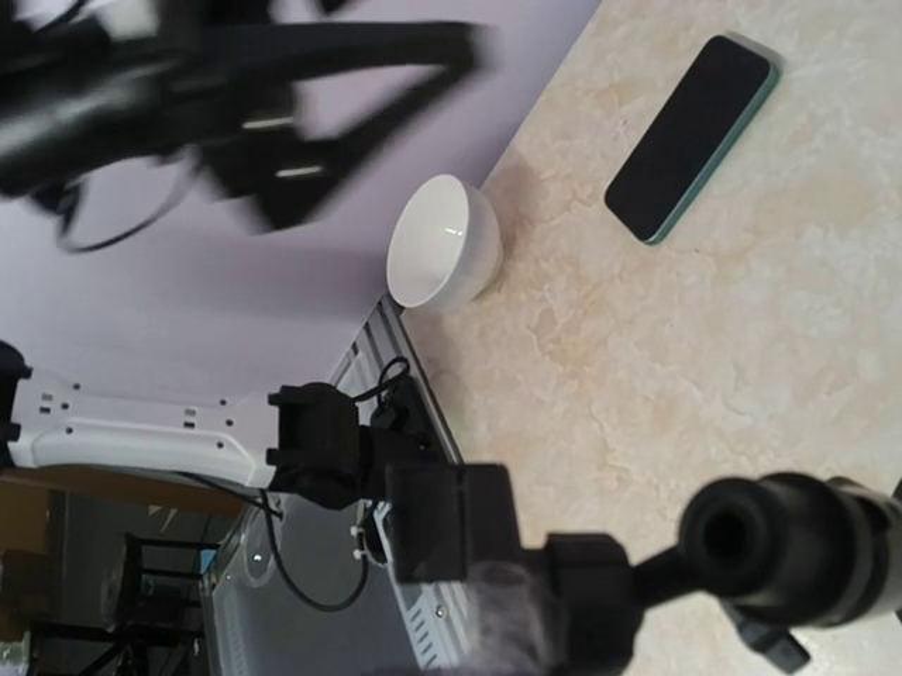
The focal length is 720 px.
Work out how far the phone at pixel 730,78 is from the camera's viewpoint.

44.0 centimetres

